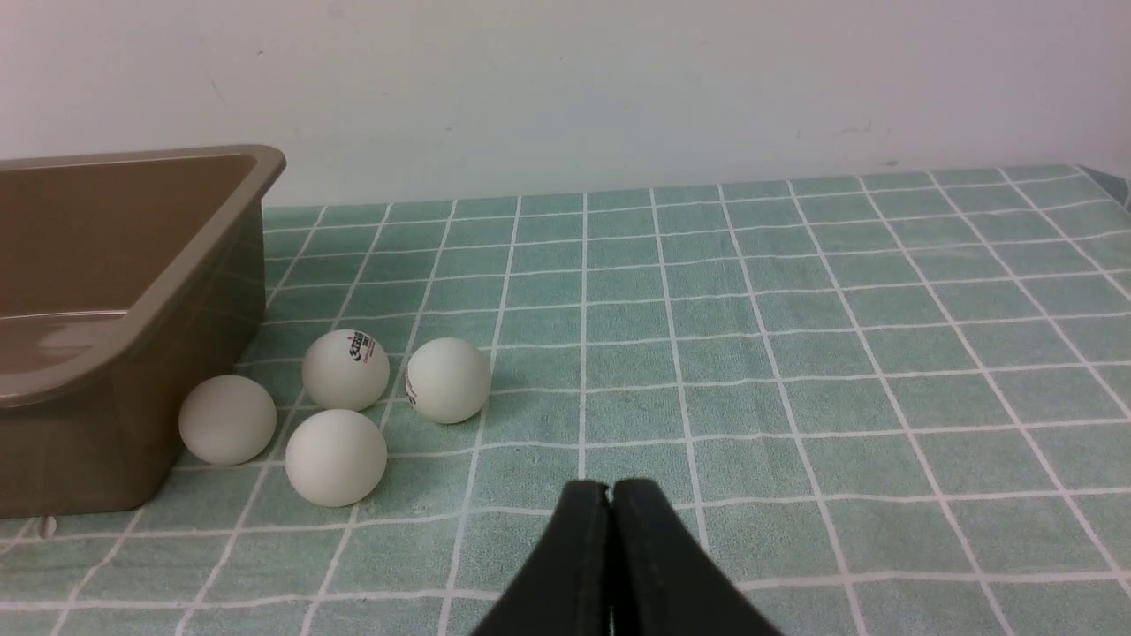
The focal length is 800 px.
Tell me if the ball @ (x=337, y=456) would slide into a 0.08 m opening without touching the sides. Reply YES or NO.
YES
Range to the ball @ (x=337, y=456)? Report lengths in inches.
12.7 in
